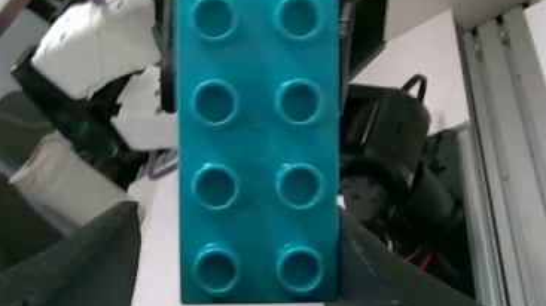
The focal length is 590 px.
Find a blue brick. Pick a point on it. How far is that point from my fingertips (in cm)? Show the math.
Where the fingertips would meet: pixel (226, 216), depth ≈ 14.9 cm
Blue brick: pixel (255, 143), depth ≈ 11.0 cm
Forward = object depth - fingertip depth = 11.0 - 14.9 = -3.9 cm
Right of the fingertips ≈ 0.7 cm
Down from the fingertips ≈ -1.9 cm
Total distance = √(forward² + right² + down²) = √((-3.9)² + 0.7² + (-1.9)²) = 4.4 cm
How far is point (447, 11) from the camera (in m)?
0.682
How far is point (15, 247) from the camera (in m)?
1.753
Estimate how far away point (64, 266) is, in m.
0.098
